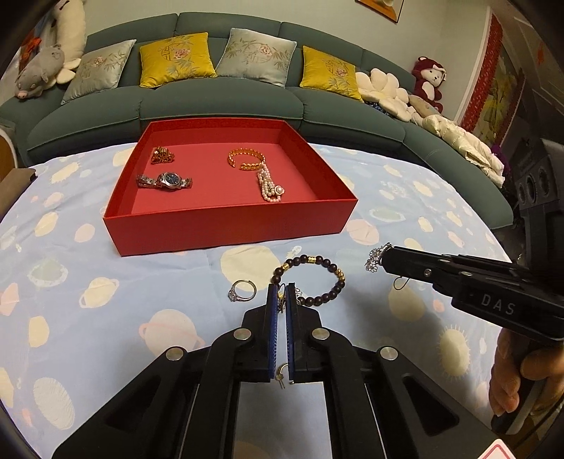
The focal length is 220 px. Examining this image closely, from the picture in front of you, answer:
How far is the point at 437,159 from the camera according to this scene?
893 mm

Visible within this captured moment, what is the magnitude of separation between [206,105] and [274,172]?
63.9cm

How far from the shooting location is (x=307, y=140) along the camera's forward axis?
38.63 inches

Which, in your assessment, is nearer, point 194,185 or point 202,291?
point 202,291

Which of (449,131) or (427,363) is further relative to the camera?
(449,131)

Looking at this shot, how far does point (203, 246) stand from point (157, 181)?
118mm

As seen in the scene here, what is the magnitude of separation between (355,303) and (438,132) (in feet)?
5.15

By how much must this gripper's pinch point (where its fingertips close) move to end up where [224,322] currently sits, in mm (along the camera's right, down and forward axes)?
(-44, 30, 23)

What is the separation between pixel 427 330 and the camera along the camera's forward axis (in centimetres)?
17.8

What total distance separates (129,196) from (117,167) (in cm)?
12.0

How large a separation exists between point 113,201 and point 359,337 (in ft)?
0.81

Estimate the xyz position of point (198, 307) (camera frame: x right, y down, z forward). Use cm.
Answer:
(-6.6, 5.5, 15.6)

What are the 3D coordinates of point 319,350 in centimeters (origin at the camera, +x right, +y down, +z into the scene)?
(1.4, 4.2, 7.3)

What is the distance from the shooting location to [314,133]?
929mm

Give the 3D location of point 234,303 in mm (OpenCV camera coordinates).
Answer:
(-39, 53, 166)

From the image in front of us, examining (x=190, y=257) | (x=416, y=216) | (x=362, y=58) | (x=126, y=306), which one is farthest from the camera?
(x=362, y=58)

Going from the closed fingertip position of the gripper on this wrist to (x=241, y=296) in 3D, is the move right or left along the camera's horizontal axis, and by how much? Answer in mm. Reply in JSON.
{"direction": "left", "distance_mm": 33}

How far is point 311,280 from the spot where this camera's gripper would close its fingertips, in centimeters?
7.2

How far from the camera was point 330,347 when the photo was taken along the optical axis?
0.07 meters

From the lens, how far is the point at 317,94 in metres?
0.96

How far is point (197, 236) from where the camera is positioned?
0.591 ft

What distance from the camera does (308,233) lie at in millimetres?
229

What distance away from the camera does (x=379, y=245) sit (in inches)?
9.93

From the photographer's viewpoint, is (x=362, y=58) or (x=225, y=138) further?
(x=362, y=58)

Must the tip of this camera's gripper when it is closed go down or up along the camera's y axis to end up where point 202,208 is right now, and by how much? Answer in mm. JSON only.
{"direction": "up", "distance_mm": 57}

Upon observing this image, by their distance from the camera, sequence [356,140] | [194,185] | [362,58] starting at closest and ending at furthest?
1. [194,185]
2. [356,140]
3. [362,58]

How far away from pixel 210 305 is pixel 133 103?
91.7 centimetres
